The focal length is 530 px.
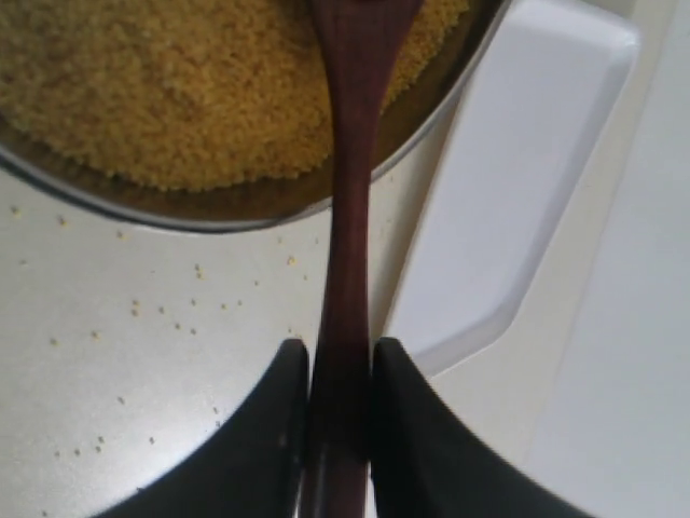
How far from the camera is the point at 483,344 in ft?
1.437

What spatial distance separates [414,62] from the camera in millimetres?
141

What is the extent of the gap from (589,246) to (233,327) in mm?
450

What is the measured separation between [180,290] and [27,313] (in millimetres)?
50

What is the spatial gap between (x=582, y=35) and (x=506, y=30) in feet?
0.281

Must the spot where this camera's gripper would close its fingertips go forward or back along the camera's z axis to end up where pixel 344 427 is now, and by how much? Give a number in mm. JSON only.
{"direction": "back", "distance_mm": 22}

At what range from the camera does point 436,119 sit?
13.9 cm

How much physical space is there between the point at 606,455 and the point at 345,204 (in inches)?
32.14

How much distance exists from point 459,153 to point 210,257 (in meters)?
0.148

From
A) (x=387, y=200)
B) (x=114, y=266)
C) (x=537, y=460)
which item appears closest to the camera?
(x=114, y=266)

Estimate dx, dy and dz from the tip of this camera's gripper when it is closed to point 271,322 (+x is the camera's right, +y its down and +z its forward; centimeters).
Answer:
(-3.2, 0.7, 12.2)

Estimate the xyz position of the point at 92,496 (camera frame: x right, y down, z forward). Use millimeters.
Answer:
(-101, 105, 215)

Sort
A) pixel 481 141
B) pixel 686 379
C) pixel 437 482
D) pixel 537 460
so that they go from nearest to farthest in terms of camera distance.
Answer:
pixel 437 482 → pixel 481 141 → pixel 686 379 → pixel 537 460

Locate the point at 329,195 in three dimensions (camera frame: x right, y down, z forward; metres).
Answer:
(-0.003, -0.009, 0.125)

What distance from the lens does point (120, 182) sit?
98 mm

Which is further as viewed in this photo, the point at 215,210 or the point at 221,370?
the point at 221,370

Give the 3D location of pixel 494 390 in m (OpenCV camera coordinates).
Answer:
(0.161, 0.164, 0.567)

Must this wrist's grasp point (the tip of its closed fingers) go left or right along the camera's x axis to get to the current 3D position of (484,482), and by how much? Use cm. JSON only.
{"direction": "right", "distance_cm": 1.8}

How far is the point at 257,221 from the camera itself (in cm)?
11.1

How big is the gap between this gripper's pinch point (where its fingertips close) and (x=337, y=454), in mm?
24

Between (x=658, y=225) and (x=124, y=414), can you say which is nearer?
(x=124, y=414)

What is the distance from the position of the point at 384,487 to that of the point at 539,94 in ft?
0.912

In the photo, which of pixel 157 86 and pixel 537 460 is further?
pixel 537 460

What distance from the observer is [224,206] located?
4.39 inches

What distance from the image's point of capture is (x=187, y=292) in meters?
0.198

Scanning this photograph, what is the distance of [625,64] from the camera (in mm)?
363

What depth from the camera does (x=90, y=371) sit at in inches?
7.27
